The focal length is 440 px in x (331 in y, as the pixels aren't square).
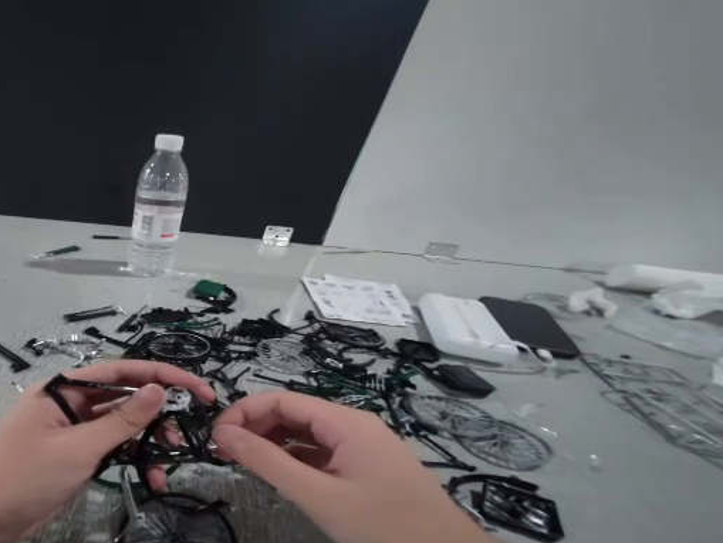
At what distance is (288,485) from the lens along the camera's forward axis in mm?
194

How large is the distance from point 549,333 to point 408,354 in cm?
21.6

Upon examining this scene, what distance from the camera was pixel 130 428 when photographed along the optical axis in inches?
7.06

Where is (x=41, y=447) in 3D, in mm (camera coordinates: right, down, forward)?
(-126, 100, 147)

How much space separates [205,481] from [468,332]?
14.48 inches

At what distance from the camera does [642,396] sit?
579 mm

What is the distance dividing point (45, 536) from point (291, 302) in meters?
0.434

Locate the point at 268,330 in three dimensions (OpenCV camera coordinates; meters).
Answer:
(-0.089, 0.080, 0.488)

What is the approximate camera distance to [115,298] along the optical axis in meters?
0.459

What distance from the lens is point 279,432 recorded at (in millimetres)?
253

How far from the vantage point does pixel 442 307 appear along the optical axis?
2.052 ft

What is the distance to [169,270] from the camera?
0.580m

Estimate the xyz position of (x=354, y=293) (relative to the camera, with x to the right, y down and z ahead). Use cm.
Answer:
(-0.7, 3.8, 66.7)

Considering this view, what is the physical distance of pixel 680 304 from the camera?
35.51 inches

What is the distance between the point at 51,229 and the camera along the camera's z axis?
0.635m

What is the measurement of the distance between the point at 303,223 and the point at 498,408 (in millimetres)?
511
